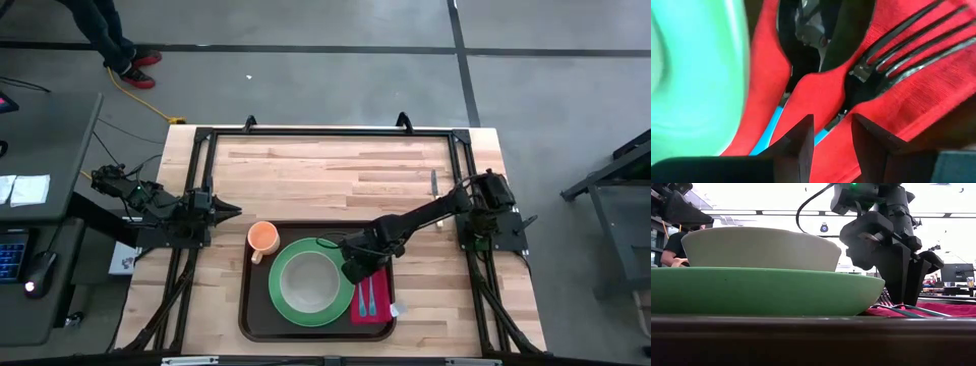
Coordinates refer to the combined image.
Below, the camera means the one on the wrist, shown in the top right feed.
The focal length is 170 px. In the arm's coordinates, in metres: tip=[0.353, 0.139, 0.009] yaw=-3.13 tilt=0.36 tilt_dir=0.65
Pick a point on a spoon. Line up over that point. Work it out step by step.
Spoon: pixel (803, 30)
Going straight down, the gripper lands at: (834, 118)
Offset right in the image ≈ -0.019 m
Offset up in the image ≈ 0.055 m
Image right, in the arm's axes = (cos(yaw), sin(yaw)) = (cos(-3.13), sin(-3.13)) = (-1.000, -0.012)
Image up, in the arm's axes = (-sin(yaw), cos(yaw)) = (0.012, -1.000)
Move = offset right × image right + offset up × image up = -0.019 × (-1.000, -0.012) + 0.055 × (0.012, -1.000) = (0.020, -0.055) m
Goal = tip + move = (0.353, 0.139) + (0.020, -0.055) = (0.373, 0.084) m
Length of the move = √(0.020² + (-0.055)²) = 0.059 m
Lined up before the move (within 0.02 m)? 0.059 ≥ 0.02, so no
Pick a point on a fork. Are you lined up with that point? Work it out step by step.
Fork: pixel (889, 55)
Going straight down, the gripper lands at: (834, 118)
Offset right in the image ≈ 0.026 m
Offset up in the image ≈ 0.045 m
Image right, in the arm's axes = (cos(yaw), sin(yaw)) = (cos(-3.13), sin(-3.13)) = (-1.000, -0.012)
Image up, in the arm's axes = (-sin(yaw), cos(yaw)) = (0.012, -1.000)
Move = offset right × image right + offset up × image up = 0.026 × (-1.000, -0.012) + 0.045 × (0.012, -1.000) = (-0.025, -0.045) m
Goal = tip + move = (0.353, 0.139) + (-0.025, -0.045) = (0.328, 0.094) m
Length of the move = √((-0.025)² + (-0.045)²) = 0.051 m
Lined up (within 0.02 m)? 0.051 ≥ 0.02, so no
